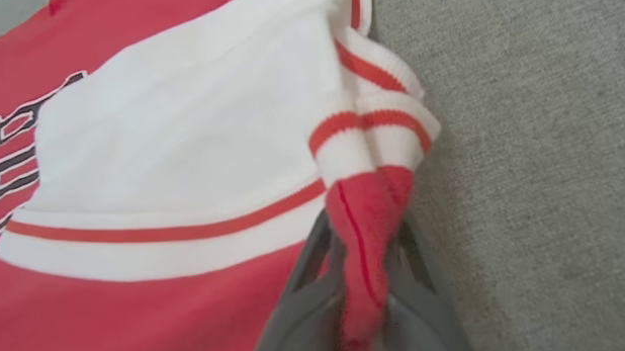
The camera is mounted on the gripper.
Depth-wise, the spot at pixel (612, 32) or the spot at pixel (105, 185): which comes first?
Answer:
The spot at pixel (612, 32).
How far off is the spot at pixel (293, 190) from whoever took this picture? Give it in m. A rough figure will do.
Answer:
Approximately 0.13 metres.
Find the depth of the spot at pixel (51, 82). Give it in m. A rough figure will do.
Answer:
Approximately 0.24 metres.
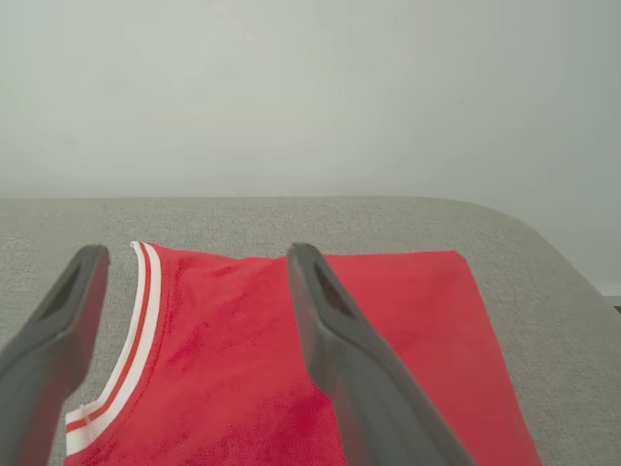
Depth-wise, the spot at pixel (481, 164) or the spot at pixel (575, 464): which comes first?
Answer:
The spot at pixel (575, 464).
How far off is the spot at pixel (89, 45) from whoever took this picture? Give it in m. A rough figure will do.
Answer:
Approximately 0.42 metres.
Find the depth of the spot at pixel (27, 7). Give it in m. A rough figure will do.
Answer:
Approximately 0.39 metres.
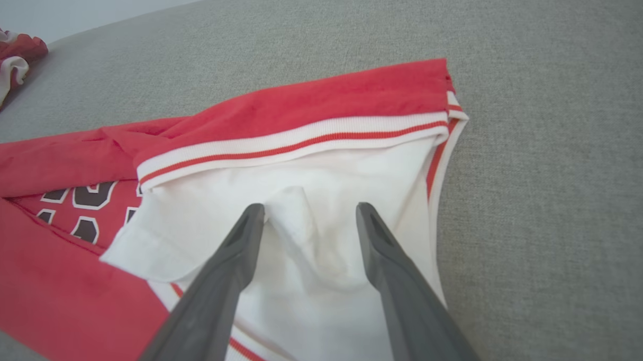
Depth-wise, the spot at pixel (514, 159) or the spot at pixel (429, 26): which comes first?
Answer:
The spot at pixel (514, 159).
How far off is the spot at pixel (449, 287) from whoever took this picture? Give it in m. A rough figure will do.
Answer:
Approximately 0.10 metres.
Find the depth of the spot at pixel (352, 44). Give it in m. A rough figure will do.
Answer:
Approximately 0.19 metres.
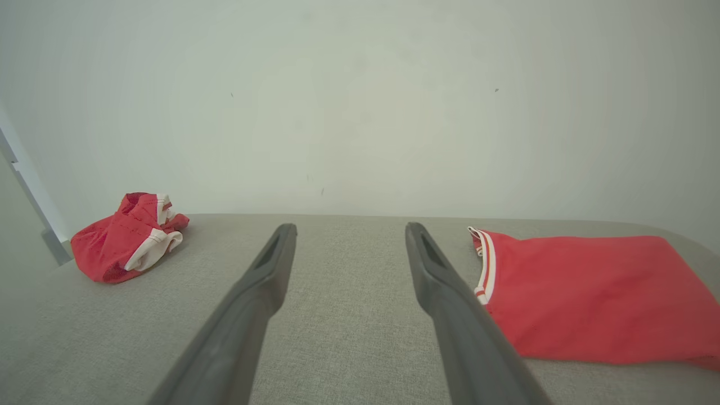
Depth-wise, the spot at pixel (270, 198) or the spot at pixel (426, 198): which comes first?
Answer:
The spot at pixel (426, 198).
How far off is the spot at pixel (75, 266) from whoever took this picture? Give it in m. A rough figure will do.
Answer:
Approximately 0.46 metres.
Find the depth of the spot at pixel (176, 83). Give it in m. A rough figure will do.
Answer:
Approximately 0.64 metres.
